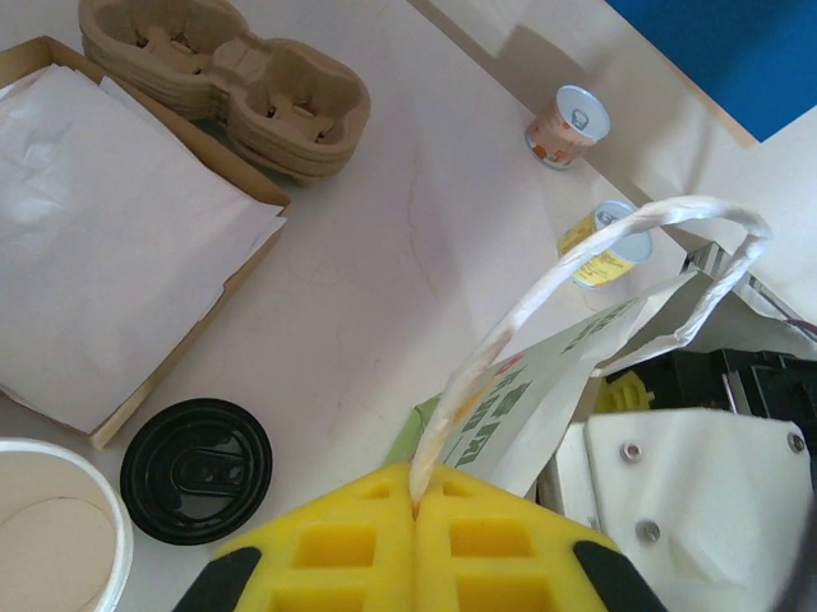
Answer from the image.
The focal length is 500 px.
When the black lid at (197, 466) and the white cup at (67, 532) are compared by camera distance, the farther is the black lid.
Width-wise, the black lid at (197, 466) comes in at 9.0 cm.
